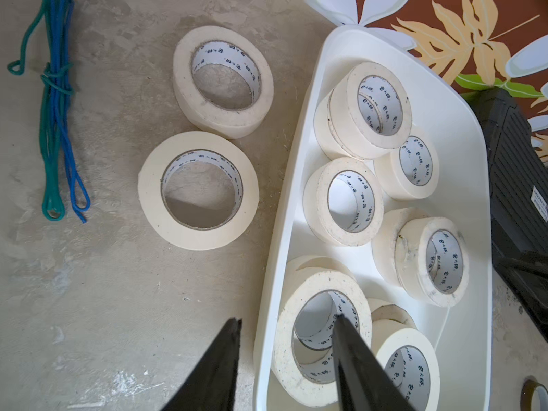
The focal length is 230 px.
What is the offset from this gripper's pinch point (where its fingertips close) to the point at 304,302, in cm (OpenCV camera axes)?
(2.3, 3.9, 12.8)

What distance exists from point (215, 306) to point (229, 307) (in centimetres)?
1.6

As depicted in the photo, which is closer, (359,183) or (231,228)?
(231,228)

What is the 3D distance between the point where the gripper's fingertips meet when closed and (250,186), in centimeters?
18.1

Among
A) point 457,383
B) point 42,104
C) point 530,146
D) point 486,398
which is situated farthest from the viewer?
point 530,146

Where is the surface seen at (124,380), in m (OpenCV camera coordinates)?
(-0.140, 0.154, 0.230)

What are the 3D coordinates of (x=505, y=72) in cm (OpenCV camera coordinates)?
(47.1, -25.3, 42.9)

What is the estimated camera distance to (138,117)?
0.867 feet

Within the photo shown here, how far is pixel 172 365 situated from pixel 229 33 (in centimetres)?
34.9

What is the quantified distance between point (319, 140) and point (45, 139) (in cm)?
29.5

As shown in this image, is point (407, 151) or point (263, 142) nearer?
point (263, 142)

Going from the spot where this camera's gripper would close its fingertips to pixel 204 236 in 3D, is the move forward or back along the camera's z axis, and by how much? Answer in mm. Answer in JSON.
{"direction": "forward", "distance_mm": 142}

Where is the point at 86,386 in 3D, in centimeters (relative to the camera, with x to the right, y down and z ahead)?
(-16.6, 15.1, 22.1)

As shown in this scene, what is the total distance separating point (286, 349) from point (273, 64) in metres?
0.34

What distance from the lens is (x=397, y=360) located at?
305 mm

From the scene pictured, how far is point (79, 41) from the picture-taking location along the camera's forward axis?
0.25m

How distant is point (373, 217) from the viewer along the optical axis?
31.4 centimetres

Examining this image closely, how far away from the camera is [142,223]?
25.3 cm

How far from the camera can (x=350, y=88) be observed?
0.923 feet

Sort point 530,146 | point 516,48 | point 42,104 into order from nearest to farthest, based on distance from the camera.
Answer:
1. point 42,104
2. point 516,48
3. point 530,146

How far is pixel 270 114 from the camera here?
0.32 metres

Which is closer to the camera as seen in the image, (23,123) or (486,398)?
(23,123)

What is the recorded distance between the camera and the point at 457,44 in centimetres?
40.6

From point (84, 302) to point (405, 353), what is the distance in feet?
1.18

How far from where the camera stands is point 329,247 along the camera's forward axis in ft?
1.06

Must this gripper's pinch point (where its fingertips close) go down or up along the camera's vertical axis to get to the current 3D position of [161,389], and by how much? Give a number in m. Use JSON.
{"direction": "down", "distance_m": 0.122}

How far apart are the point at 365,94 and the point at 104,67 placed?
331 millimetres
